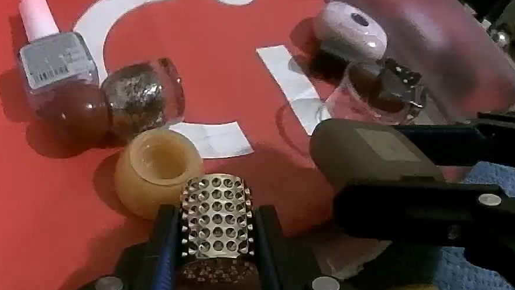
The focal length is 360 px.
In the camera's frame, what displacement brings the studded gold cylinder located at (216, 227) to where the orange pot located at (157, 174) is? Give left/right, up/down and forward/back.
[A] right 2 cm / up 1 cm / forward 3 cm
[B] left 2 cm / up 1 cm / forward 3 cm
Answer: [B]
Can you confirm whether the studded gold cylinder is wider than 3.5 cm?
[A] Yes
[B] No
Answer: [B]
